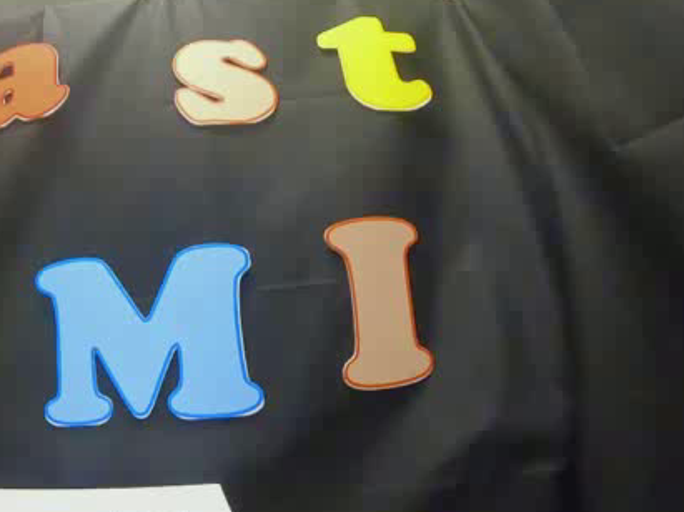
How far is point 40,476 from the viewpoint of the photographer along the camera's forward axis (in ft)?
2.133

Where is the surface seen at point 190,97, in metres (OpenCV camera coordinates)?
(-0.244, -0.333, 0.919)

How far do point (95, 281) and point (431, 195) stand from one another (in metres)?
0.577

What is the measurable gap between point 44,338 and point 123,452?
23.9cm

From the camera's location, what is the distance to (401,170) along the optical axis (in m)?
0.938

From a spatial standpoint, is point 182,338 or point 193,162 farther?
point 193,162

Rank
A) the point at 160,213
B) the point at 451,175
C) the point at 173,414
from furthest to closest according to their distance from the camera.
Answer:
1. the point at 451,175
2. the point at 160,213
3. the point at 173,414

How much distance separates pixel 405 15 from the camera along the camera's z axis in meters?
1.081

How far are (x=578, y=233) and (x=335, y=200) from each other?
0.406m

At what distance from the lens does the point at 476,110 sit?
980 mm

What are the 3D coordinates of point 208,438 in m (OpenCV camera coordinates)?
(-0.184, 0.301, 0.728)

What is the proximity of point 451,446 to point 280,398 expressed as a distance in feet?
0.925

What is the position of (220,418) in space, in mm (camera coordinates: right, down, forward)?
(-170, 268, 741)

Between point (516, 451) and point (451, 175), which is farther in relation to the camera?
point (451, 175)

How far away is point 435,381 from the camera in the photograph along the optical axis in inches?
32.29

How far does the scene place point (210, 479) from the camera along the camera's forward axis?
70.8 centimetres

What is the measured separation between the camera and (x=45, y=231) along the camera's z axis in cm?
78.1

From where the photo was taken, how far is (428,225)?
35.75 inches

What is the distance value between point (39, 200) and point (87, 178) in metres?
0.091

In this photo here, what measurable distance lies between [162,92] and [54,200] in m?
0.303

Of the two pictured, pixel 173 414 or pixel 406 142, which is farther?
pixel 406 142

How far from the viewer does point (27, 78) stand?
2.880 feet

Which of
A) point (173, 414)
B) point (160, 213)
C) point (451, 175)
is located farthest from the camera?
point (451, 175)
